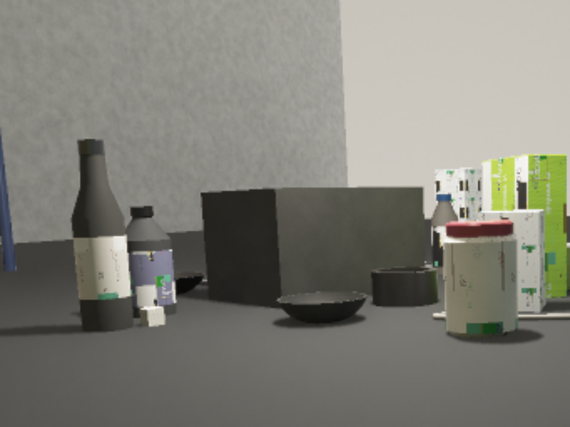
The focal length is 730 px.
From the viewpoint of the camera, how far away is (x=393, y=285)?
100.2 centimetres

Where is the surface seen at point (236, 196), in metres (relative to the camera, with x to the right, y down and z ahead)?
(-0.068, -0.022, 1.130)

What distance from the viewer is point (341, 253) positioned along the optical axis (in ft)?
3.668

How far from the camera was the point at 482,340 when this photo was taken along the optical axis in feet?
2.381

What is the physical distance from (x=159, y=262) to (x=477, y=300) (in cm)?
48.2

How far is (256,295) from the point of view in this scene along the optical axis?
1.102 m

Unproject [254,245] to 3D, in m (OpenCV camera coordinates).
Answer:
(-0.041, 0.048, 1.098)

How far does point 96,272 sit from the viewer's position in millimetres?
936

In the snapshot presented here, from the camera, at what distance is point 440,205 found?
142.3 centimetres

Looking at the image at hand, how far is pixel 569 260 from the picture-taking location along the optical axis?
1.079 meters

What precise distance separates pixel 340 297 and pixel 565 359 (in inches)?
15.63

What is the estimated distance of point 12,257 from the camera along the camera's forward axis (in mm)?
2079

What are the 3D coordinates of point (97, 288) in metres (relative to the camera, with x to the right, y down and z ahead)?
(-0.221, 0.094, 0.936)

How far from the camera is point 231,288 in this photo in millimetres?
1157
